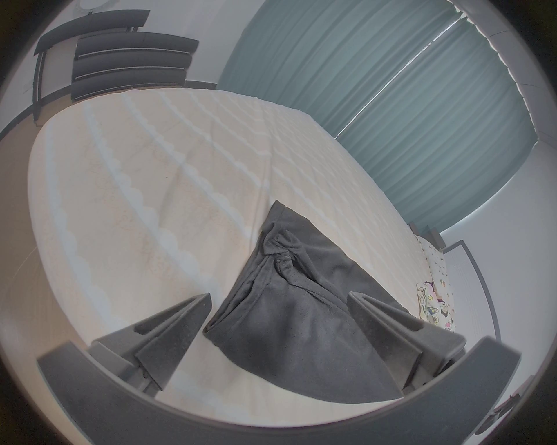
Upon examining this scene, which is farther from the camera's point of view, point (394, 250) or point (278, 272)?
point (394, 250)

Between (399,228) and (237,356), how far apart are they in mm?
1054

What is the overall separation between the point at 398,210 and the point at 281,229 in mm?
1892

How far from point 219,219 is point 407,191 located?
1.88 meters

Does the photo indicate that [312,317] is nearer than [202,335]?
No

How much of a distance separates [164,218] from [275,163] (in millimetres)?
232

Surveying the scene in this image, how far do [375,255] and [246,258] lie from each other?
0.35 m

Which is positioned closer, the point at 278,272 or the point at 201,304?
the point at 201,304

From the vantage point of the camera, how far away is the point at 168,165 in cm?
15.4

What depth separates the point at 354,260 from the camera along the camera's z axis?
0.27 m

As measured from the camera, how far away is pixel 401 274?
0.41 m

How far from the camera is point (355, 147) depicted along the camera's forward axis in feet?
4.31

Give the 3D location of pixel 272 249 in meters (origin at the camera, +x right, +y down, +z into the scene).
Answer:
(-0.006, 0.030, 0.165)

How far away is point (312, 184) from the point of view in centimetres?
33.3

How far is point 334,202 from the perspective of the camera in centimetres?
35.1

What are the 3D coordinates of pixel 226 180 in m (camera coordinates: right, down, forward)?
(-0.071, -0.058, 0.196)

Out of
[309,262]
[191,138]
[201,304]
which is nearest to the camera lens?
[201,304]

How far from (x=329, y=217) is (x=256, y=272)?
0.685 feet

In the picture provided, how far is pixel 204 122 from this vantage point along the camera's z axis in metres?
0.25

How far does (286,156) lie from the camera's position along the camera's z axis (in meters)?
0.34

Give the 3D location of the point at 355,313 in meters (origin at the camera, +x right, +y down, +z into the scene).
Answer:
(0.048, 0.056, 0.079)

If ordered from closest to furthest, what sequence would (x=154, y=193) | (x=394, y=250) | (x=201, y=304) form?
(x=201, y=304), (x=154, y=193), (x=394, y=250)

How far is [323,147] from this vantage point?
62.2cm
